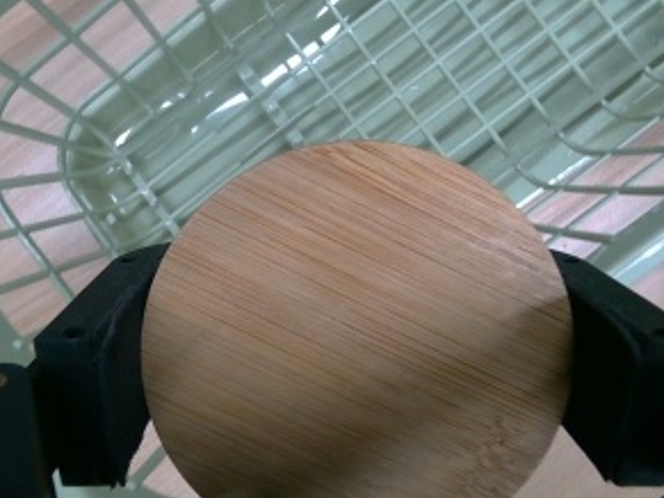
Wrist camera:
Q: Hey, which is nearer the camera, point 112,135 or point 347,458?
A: point 347,458
